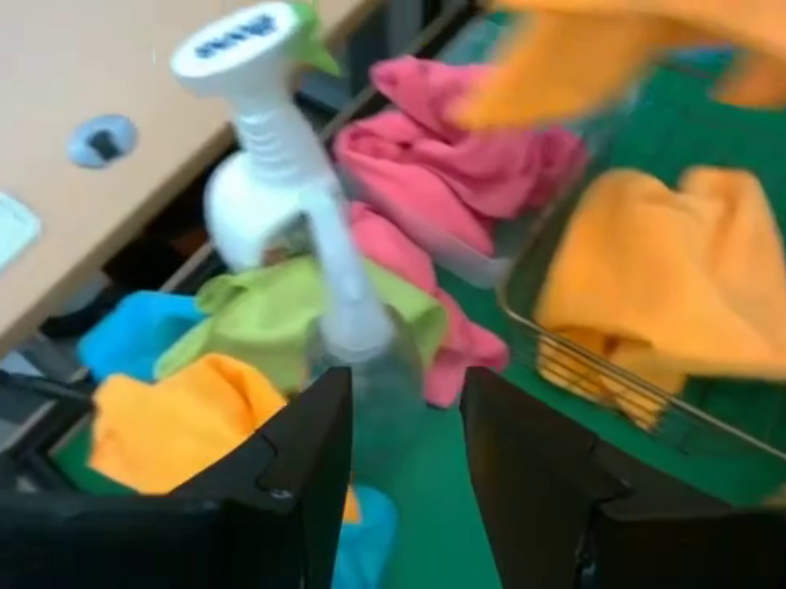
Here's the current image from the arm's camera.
(1) Suppose the orange towel seen at (668, 293) and a cup placed at the exact middle of the image trade positions. Which way does the orange towel seen at (668, 293) travel, left or right?
Solution: Left.
(2) Turned upside down by a half turn, would the image show the orange towel seen at (668, 293) in its right half?
Solution: No.
(3) If this photo were rotated 360 degrees, which side would the blue towel seen at (151, 319) be on, left or right?
Solution: Left.
